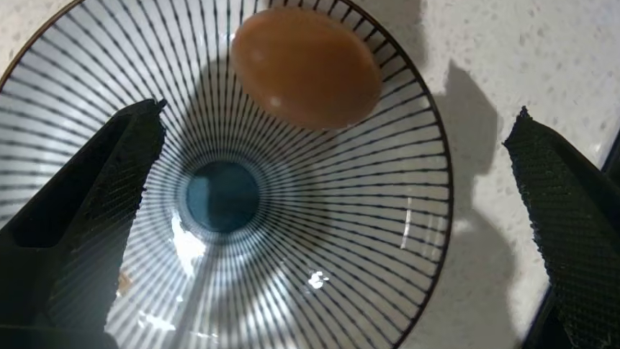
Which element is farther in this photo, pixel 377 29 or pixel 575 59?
pixel 575 59

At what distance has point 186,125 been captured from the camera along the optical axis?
19.3cm

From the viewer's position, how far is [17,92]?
0.545 feet

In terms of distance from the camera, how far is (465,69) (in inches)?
8.50

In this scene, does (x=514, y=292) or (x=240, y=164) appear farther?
(x=514, y=292)

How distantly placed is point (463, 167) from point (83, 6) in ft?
0.57

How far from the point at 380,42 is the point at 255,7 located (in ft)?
0.17

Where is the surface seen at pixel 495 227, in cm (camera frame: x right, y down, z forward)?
(8.7, 2.5, 22.5)

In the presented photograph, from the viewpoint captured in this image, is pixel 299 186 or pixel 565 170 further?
pixel 299 186

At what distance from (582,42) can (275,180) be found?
0.16 meters

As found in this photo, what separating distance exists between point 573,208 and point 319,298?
0.13 metres

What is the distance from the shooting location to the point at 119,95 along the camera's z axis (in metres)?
0.18

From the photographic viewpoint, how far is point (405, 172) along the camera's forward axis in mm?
194

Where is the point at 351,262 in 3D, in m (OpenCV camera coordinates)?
(0.017, 0.037, 0.202)

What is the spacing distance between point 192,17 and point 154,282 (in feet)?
0.36

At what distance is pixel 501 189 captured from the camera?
0.22 meters

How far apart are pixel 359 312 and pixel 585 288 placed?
11.8cm

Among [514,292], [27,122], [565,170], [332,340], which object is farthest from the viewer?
[514,292]

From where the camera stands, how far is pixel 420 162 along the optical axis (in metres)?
0.19

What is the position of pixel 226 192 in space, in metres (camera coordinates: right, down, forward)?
(-0.036, 0.008, 0.198)

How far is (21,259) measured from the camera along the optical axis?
73 mm

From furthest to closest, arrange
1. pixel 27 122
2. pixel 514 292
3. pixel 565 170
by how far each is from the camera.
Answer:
pixel 514 292, pixel 27 122, pixel 565 170

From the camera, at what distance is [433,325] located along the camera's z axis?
8.86 inches
